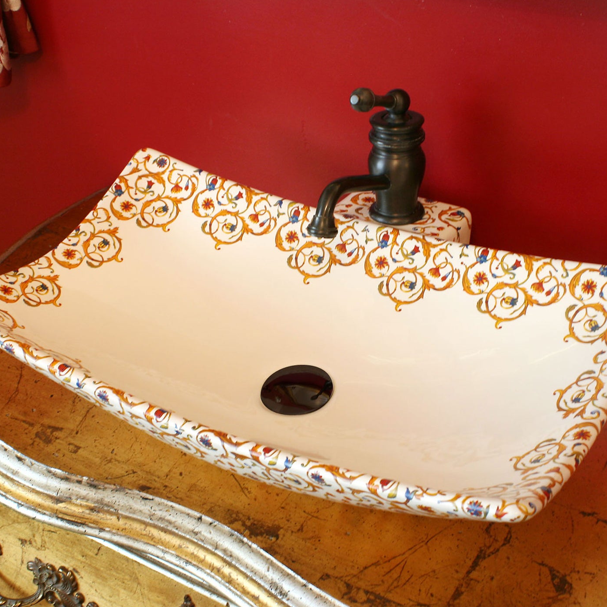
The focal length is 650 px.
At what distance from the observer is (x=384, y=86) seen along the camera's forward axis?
2.73 feet

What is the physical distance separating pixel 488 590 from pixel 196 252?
516 millimetres

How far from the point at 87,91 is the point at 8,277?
53 cm

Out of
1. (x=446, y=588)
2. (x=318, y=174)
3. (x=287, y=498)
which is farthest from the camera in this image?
(x=318, y=174)

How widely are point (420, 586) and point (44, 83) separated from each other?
1.09 metres

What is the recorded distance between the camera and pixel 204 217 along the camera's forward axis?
0.84 metres

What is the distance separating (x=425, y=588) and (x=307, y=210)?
440mm

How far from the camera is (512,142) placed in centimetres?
77

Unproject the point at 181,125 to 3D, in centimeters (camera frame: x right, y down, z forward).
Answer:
(-20, -29, 108)

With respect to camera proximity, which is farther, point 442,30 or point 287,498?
point 442,30

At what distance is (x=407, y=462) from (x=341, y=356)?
0.17m

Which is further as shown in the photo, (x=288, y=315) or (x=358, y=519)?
(x=288, y=315)

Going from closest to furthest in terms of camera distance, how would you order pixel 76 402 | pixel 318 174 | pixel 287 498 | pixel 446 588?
pixel 446 588 → pixel 287 498 → pixel 76 402 → pixel 318 174

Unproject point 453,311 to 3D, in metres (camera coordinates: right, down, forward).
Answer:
(0.16, 0.01, 0.70)

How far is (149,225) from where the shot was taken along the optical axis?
86 centimetres

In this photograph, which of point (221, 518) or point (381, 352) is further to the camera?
point (381, 352)

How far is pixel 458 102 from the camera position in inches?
31.0

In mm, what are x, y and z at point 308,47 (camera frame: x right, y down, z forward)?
(7, -340, 869)

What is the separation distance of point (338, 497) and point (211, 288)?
1.22 feet

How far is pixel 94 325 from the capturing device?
76 cm

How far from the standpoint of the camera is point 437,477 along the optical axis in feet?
1.86

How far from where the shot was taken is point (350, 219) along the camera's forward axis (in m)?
0.77

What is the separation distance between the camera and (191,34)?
975mm
